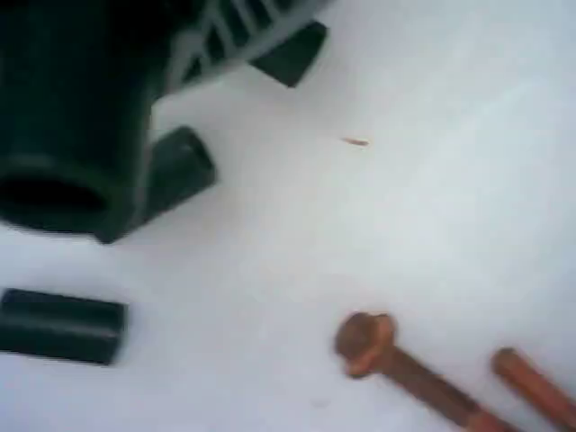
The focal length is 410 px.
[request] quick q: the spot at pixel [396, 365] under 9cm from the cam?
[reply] no
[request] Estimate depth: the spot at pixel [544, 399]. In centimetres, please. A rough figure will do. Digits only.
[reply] 22
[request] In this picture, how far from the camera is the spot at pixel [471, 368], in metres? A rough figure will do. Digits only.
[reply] 0.23
